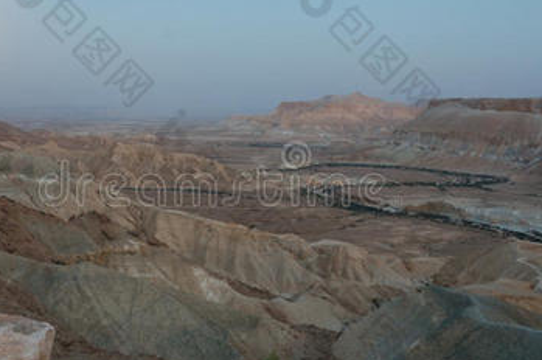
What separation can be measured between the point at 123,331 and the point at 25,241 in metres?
8.88

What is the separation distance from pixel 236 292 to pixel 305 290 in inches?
240

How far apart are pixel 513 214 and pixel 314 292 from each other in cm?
3814

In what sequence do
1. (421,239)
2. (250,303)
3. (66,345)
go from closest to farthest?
(66,345), (250,303), (421,239)

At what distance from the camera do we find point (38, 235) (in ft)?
97.9

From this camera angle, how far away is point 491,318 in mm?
20132

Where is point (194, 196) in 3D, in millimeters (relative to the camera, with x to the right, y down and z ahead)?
(-10321, 2219, 76982)

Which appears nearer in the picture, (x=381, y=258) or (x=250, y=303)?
(x=250, y=303)

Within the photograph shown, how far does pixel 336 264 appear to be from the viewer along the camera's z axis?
128 ft

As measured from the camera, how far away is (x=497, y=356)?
1673cm

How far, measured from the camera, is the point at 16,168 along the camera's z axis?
4955 centimetres

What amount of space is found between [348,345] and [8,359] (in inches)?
803

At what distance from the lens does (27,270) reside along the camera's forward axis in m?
21.3

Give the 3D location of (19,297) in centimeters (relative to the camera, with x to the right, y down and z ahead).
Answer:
(-860, 402, 1906)

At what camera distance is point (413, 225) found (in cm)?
6020

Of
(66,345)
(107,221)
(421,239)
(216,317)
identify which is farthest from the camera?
(421,239)

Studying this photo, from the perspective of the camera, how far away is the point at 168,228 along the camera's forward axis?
40894mm

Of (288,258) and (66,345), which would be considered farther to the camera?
(288,258)

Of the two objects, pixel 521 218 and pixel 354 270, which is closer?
pixel 354 270

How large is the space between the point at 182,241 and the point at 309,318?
561 inches

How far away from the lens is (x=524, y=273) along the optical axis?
32.2 metres

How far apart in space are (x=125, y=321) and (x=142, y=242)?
49.0ft

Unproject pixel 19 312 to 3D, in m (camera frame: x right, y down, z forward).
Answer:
(-7.78, 4.12, 17.26)
